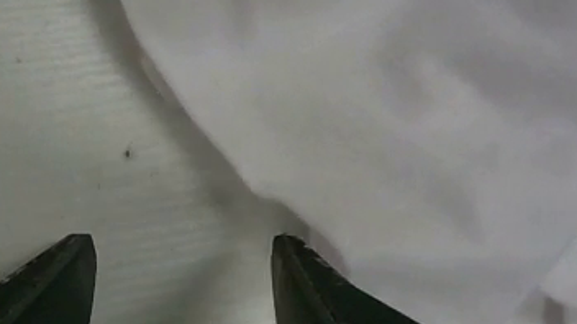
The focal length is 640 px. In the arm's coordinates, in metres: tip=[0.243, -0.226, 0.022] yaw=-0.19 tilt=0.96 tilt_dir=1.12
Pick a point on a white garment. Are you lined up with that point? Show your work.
White garment: at (435, 2)
Going straight down, the gripper lands at: (166, 247)
Offset right in the picture ≈ 0.064 m
Offset up in the picture ≈ 0.060 m
Picture right, in the arm's axes = (cos(yaw), sin(yaw)) = (cos(-0.19), sin(-0.19)) = (0.982, -0.189)
Picture up, in the arm's axes = (-sin(yaw), cos(yaw)) = (0.189, 0.982)
Move = offset right × picture right + offset up × picture up = 0.064 × (0.982, -0.189) + 0.060 × (0.189, 0.982) = (0.074, 0.047) m
New position = tip + move = (0.243, -0.226) + (0.074, 0.047) = (0.317, -0.179) m
Distance to move = √(0.074² + 0.047²) = 0.088 m
Lined up (within 0.02 m)? 0.088 ≥ 0.02, so no
